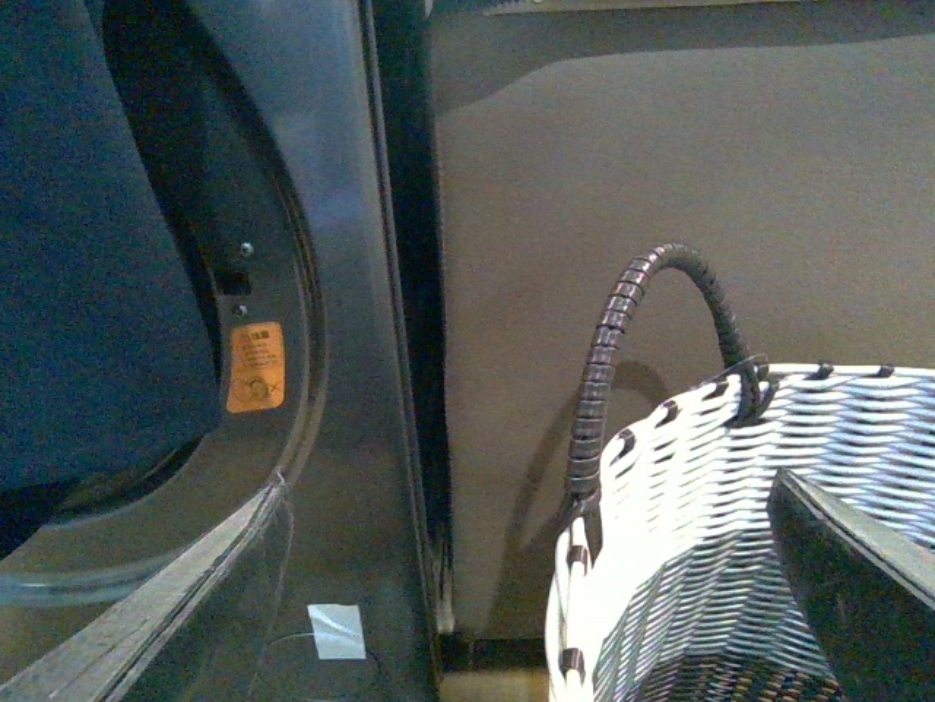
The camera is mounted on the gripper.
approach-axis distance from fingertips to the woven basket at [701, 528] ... 18 cm.
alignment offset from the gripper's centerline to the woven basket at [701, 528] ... Right by 13 cm, down by 20 cm.
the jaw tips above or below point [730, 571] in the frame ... Above.
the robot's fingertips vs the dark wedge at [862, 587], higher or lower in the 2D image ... Higher.
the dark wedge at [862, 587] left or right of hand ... Right.
